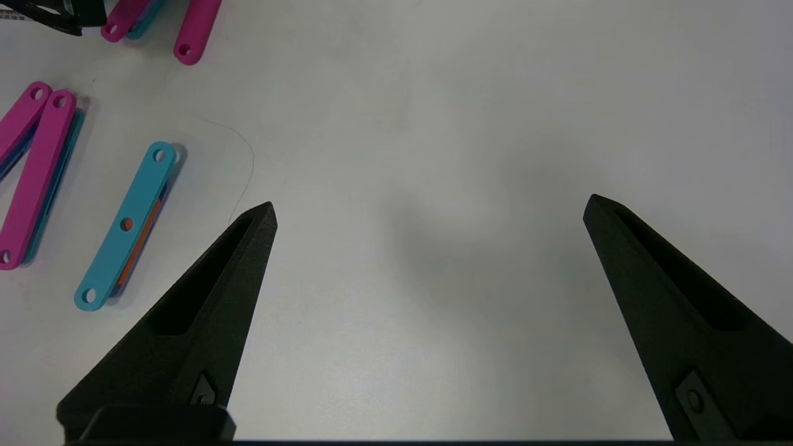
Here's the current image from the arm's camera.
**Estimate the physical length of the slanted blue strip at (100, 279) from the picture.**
4.6 inches

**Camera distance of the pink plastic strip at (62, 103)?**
11.3 inches

